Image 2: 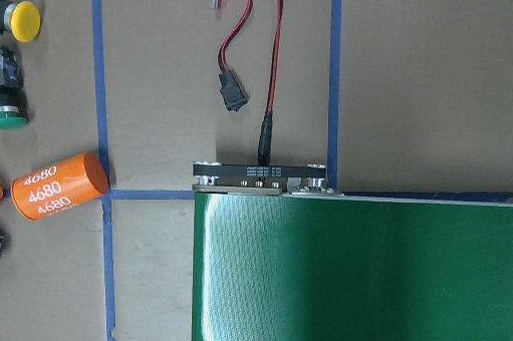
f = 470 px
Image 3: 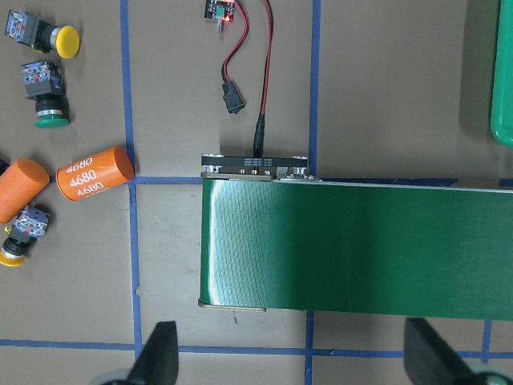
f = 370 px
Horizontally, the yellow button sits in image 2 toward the left.
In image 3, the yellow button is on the left.
